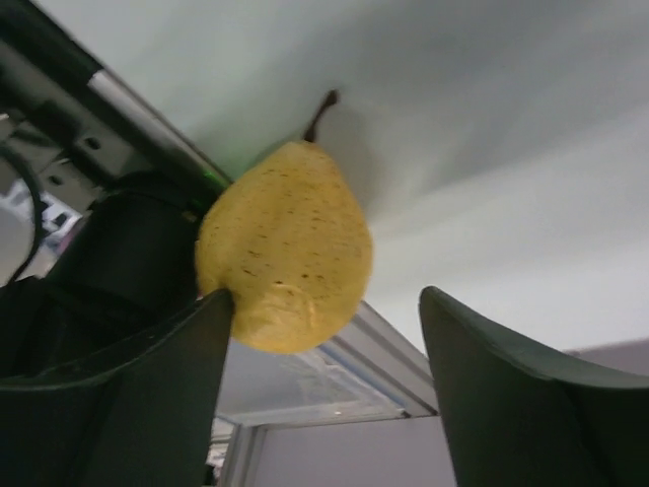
Q1. How far off is the surface at (x=192, y=261) from the surface at (x=535, y=445) (inches)? Number only.
A1. 6.3

Q2. Tell me the distance from the viewpoint to the surface at (x=16, y=232). Measure in inches. Number only.
A2. 9.7

Q3. Please tell me the depth of the surface at (x=536, y=42) as seen from the camera. Measure in inches. Number only.
A3. 5.0

Q4. What depth does the camera see the surface at (x=3, y=123) at (inches)? Number only.
A4. 7.0

